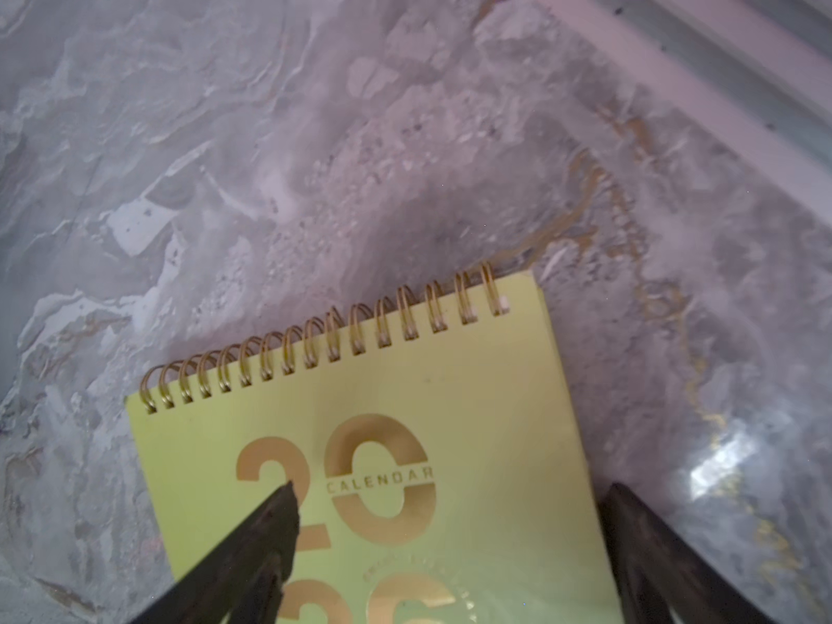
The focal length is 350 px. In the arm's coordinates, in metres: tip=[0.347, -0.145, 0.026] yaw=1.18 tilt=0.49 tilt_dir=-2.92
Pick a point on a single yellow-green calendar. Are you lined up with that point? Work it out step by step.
Single yellow-green calendar: at (378, 459)
Going straight down, the gripper lands at: (448, 504)
Error right in the image ≈ -0.020 m
Error up in the image ≈ 0.009 m
Image right, in the arm's axes = (cos(yaw), sin(yaw)) = (cos(1.18), sin(1.18)) = (0.381, 0.925)
Image up, in the arm's axes = (-sin(yaw), cos(yaw)) = (-0.925, 0.381)
Move = error right × image right + error up × image up = -0.020 × (0.381, 0.925) + 0.009 × (-0.925, 0.381) = (-0.016, -0.015) m
New position = tip + move = (0.347, -0.145) + (-0.016, -0.015) = (0.331, -0.160) m
Length of the move = √((-0.016)² + (-0.015)²) = 0.022 m
Lined up (within 0.02 m)? 0.022 ≥ 0.02, so no
